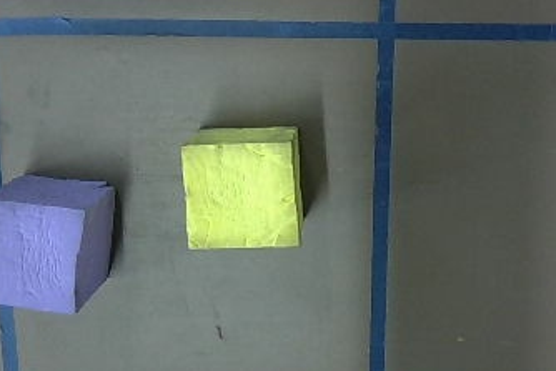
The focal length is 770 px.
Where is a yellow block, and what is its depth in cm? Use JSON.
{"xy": [240, 193], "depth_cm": 42.1}
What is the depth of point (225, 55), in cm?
46.2
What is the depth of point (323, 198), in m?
0.48
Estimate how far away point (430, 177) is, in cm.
47.9
